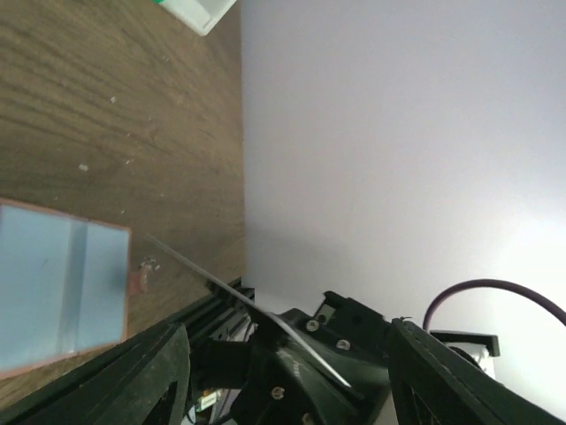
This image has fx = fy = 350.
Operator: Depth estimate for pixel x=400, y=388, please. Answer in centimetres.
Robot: 8.5 cm
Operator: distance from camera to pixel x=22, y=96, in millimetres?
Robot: 225 mm
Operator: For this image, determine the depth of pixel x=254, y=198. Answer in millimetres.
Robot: 797 mm
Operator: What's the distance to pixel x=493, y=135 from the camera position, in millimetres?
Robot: 720 mm
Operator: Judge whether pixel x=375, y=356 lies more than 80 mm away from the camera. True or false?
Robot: true
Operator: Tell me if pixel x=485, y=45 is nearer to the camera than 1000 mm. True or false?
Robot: true
